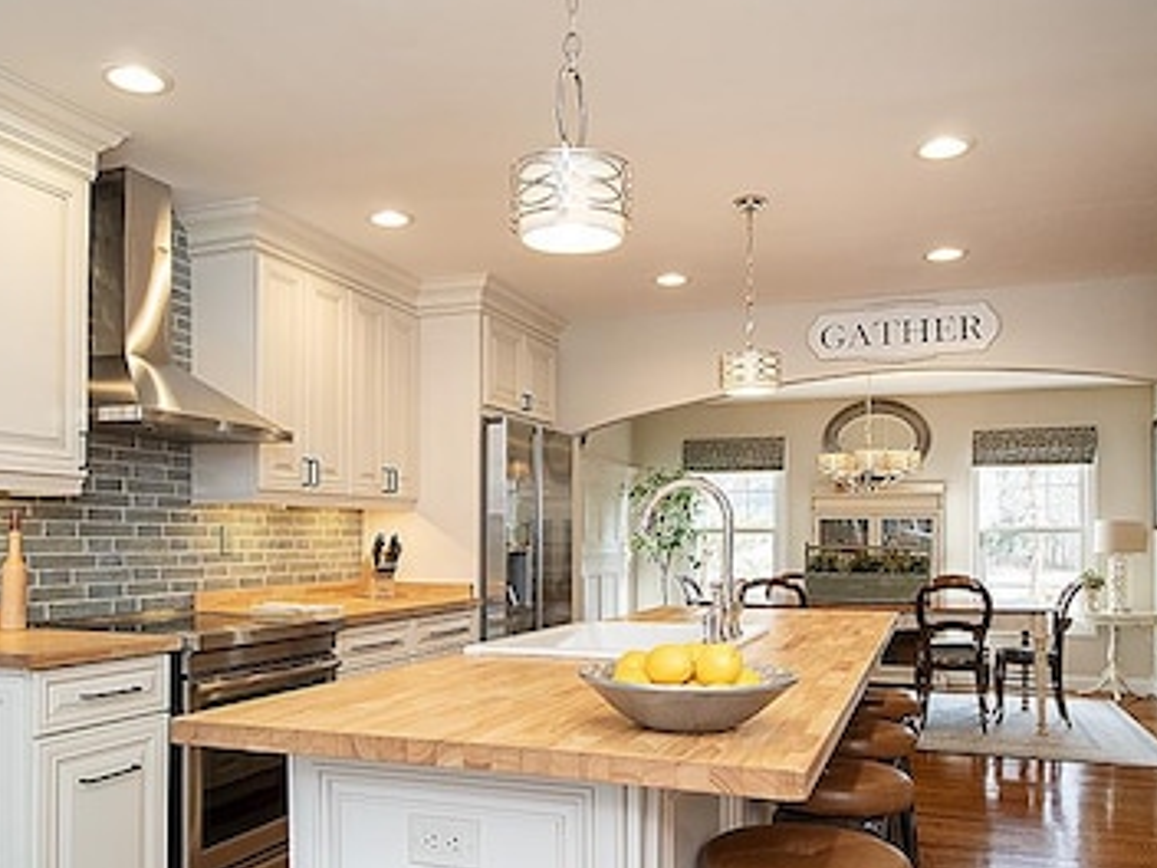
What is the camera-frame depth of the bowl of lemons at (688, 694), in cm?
164.0
